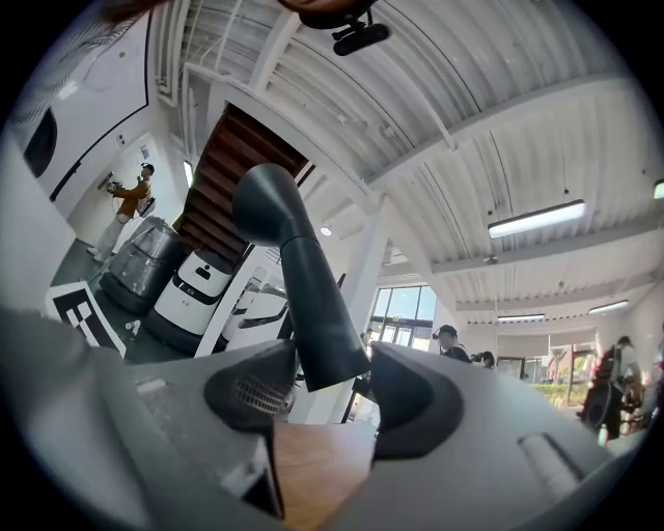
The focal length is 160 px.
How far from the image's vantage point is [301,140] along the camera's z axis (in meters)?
1.378

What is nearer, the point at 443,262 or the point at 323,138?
the point at 323,138

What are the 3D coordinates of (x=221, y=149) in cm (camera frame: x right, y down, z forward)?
(-151.8, -155.5, 158.3)

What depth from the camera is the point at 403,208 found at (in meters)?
1.993

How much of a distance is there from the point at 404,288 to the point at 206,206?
27.564 ft

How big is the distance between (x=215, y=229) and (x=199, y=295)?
4.747 ft

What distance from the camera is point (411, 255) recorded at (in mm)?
2312

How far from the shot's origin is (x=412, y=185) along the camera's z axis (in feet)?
5.399

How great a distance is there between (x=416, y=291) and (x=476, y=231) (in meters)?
6.040

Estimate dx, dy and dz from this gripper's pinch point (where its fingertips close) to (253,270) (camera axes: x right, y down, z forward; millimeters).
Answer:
(-589, -7, 996)

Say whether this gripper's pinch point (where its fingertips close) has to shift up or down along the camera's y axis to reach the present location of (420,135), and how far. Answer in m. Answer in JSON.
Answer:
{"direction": "up", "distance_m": 1.294}

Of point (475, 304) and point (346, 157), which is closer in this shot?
point (346, 157)

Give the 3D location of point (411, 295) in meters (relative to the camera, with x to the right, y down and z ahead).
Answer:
(3.862, 1.535, 7.220)

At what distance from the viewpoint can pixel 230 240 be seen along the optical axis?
2403mm

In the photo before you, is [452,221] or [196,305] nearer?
[196,305]

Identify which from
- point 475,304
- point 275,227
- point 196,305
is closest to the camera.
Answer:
point 275,227

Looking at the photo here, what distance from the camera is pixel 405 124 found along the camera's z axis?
3.668ft

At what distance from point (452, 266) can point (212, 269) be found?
11.277 ft

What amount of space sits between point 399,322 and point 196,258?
7.703 metres

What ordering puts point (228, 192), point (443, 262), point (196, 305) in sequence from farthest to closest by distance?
point (443, 262)
point (228, 192)
point (196, 305)

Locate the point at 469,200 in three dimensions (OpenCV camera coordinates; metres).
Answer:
(1.614, -0.753, 1.440)

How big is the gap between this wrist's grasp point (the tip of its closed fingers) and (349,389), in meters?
2.028

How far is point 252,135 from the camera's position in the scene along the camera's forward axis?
4.748 ft

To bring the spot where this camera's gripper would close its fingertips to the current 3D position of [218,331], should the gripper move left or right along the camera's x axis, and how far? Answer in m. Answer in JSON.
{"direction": "left", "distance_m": 0.792}

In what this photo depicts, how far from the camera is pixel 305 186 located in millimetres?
1467

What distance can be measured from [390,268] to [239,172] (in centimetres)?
726.8

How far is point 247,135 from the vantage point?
57.52 inches
